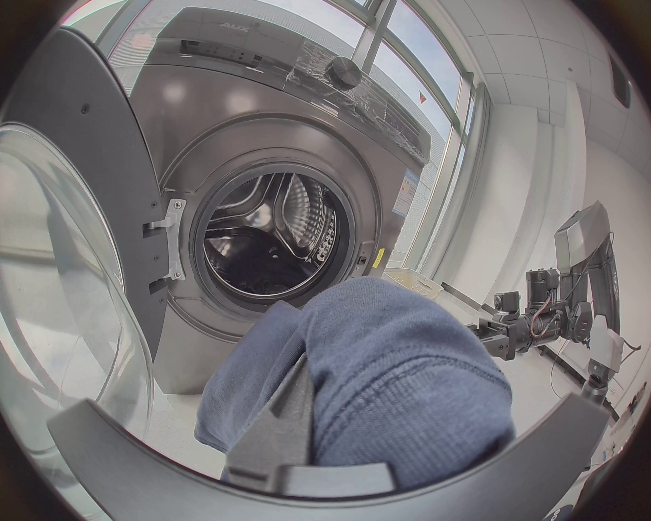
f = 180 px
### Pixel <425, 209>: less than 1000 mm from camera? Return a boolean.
False

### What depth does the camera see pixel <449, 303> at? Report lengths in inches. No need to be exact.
68 in.

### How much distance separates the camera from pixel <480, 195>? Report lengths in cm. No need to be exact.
167 cm.

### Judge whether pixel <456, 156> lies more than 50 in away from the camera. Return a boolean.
True

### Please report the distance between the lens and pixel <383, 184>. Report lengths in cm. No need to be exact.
34 cm.

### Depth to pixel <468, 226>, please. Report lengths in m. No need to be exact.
1.82 m.

